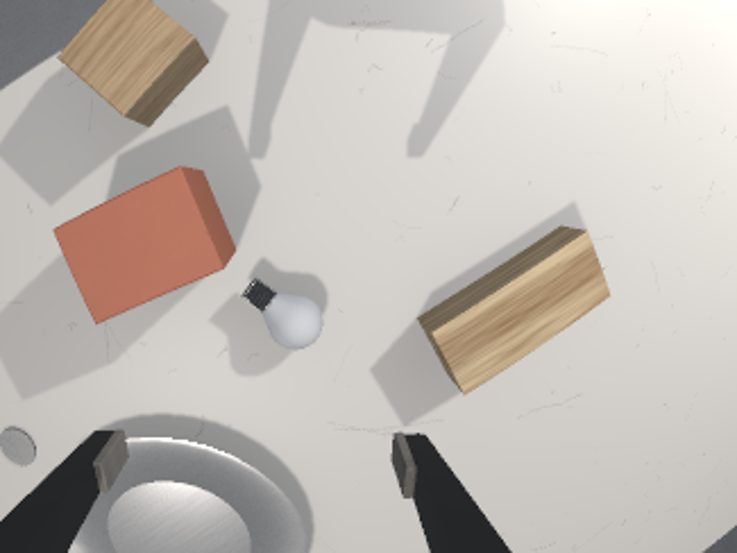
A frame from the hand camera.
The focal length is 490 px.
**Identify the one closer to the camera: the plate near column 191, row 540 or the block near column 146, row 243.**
block

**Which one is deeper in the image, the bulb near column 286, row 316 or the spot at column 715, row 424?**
spot at column 715, row 424

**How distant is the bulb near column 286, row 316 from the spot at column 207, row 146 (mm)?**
87

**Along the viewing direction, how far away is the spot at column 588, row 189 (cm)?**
25.0

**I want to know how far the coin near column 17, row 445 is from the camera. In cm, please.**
21.6

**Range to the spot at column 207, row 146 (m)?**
0.212

